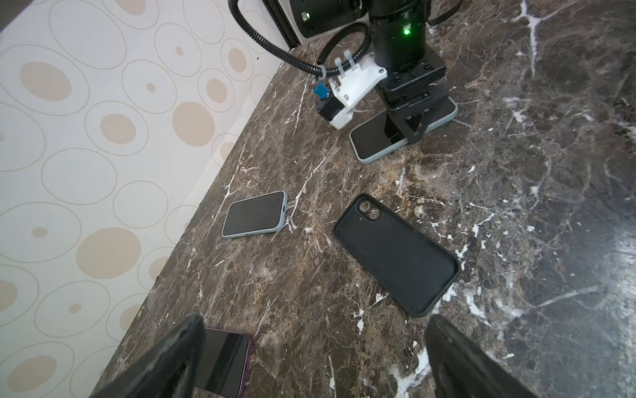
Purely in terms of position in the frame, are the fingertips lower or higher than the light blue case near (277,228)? In the frame, the fingertips appear lower than the light blue case near (277,228).
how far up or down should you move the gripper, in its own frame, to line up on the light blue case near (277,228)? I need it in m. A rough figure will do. The gripper's vertical error to the light blue case near (277,228), expressed in its own frame, is 0.13 m down.
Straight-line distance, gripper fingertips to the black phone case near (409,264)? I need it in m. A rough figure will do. Looks like 0.19 m.
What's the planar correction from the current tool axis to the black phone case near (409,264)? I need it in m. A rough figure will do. Shift 0.11 m to the right and 0.09 m down.
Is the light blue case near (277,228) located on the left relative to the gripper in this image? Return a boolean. true
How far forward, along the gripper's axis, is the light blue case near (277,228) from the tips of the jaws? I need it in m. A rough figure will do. Roughly 0.26 m ahead of the tips.
